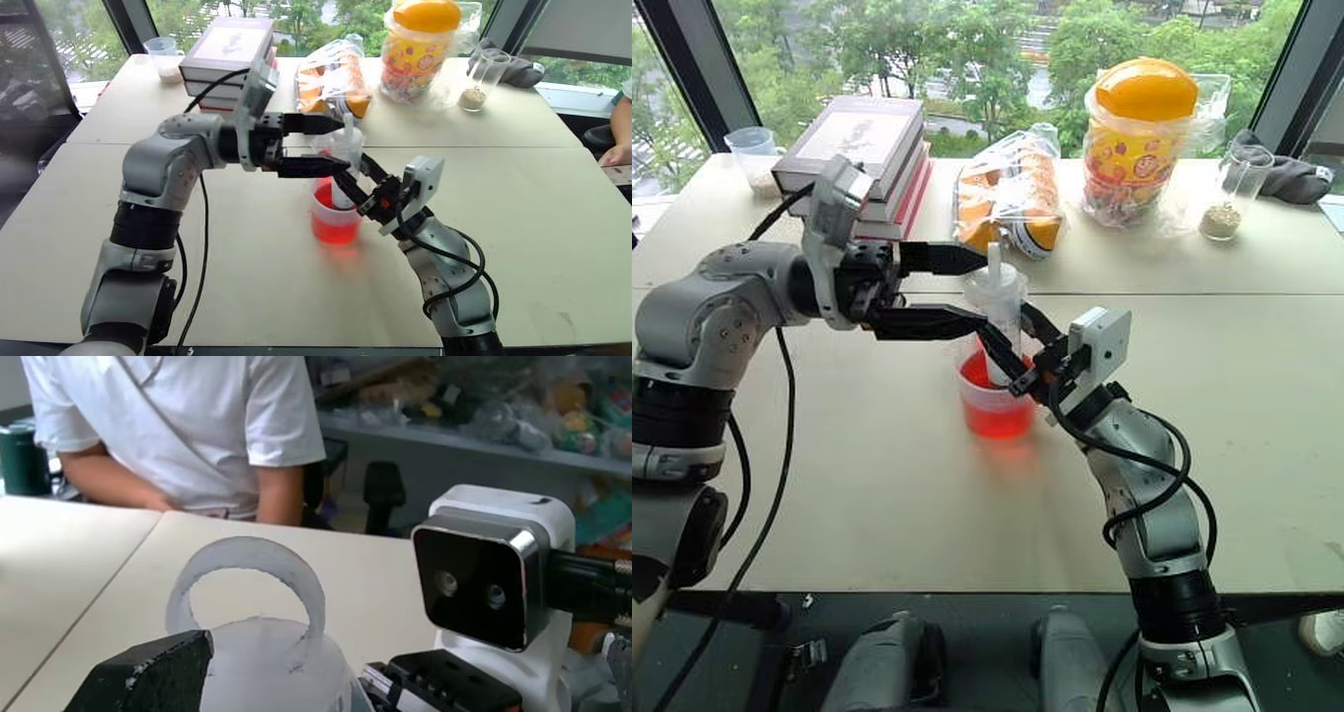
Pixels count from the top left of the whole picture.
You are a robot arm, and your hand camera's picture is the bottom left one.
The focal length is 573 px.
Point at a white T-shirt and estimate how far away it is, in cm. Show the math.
Position in the image: (165, 392)
Edge pixels: (36, 412), (306, 377)
Size in pixels = sqrt((306 - 36)^2 + (412 - 377)^2) = 272 px
True size: about 44.3 cm
Distance from the camera = focal length * true size / size in pixels = 573 * 44.3 / 272 = 93.3 cm
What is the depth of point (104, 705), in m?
0.068
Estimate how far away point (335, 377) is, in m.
1.411
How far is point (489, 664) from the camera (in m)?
0.198
